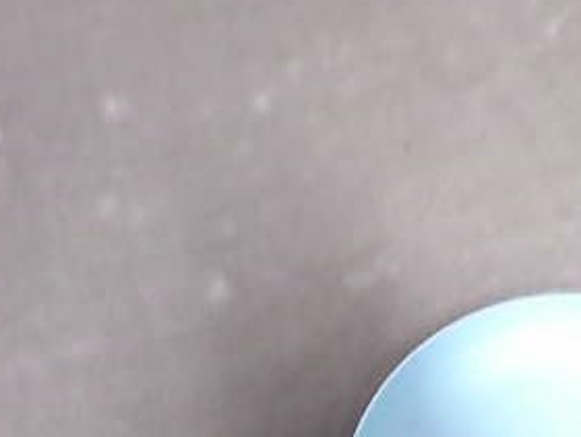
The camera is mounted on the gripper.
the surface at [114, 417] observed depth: 17.4 in
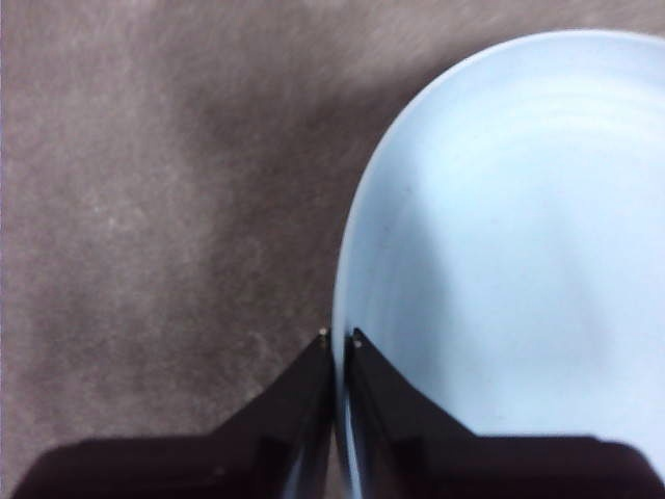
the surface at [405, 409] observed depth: 3.4 in
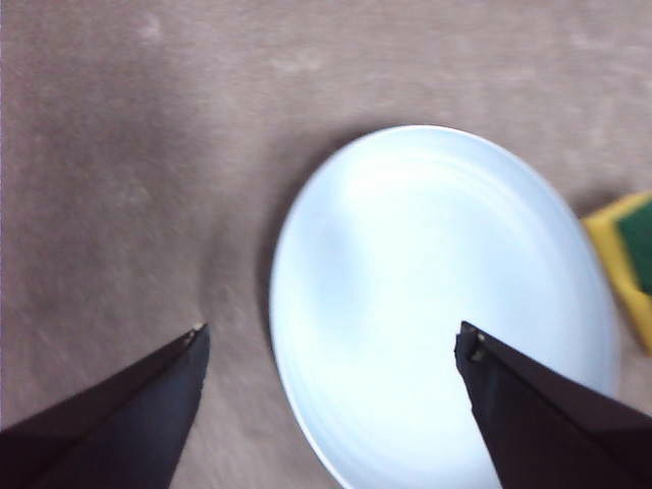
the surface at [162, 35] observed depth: 9.8 in
